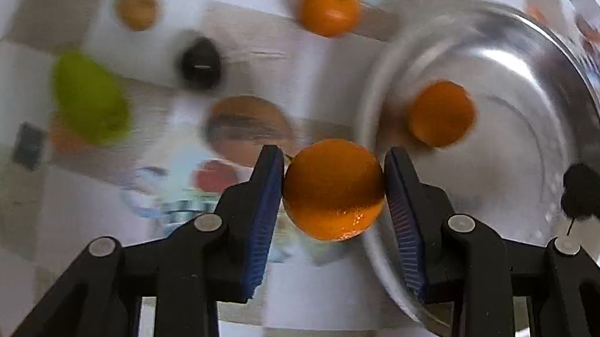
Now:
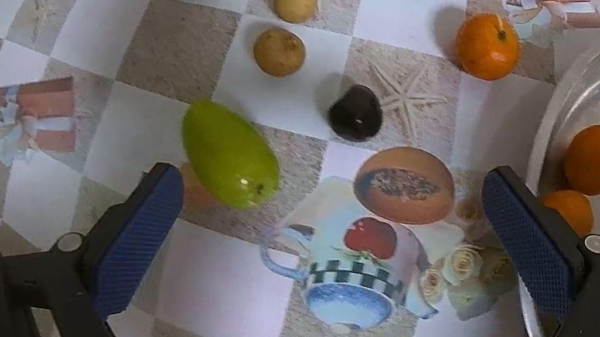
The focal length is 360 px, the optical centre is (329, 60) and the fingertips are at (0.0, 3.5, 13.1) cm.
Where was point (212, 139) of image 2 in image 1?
[75, 87]
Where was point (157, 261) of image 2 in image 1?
[35, 208]
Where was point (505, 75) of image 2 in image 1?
[344, 33]
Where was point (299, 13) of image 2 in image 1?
out of view
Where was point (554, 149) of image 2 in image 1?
[395, 103]
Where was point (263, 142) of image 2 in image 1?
[122, 91]
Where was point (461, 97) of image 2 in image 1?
[302, 52]
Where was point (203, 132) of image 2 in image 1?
[69, 82]
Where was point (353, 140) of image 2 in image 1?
[200, 88]
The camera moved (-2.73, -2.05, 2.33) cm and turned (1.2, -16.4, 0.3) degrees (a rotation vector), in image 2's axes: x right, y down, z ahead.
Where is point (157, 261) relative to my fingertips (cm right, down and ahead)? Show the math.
Same point in image 1: (35, 208)
Lens distortion: significant, but it mostly cancels in the depth
Without the rotation = (35, 208) rotated by (-1.2, 16.4, -0.3) degrees = (177, 193)
Shift in y = 193 − 261 = -68 px
Pixels from centre = 193 − 60 = 133 px
Depth = (focal length × move down − pixels from centre × move ahead) / shift = (360 × (-2.05) − 133 × 2.33) / (-68) = (-738 − 309.89) / (-68) = -1047.89 / (-68) = 15.4 cm
Right of the camera ≈ -9.1 cm
Down from the camera ≈ 10.7 cm
From the fingertips = (right, down, depth) − fingertips = (-9.1, 10.7, 15.4) − (0.0, 3.5, 13.1) = (-9.1, 7.2, 2.3) cm
Between the fingers? no
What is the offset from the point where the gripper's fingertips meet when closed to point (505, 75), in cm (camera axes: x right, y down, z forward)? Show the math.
Same point in image 1: (344, 33)
Lens distortion: too large to triangulate
Depth ≈ 18.3 cm
Right of the camera ≈ 9.8 cm
Down from the camera ≈ 0.8 cm
From the fingertips = (right, down, depth) − fingertips = (9.8, 0.8, 18.3) − (0.0, 3.5, 13.1) = (9.8, -2.7, 5.2) cm
Between the fingers? no
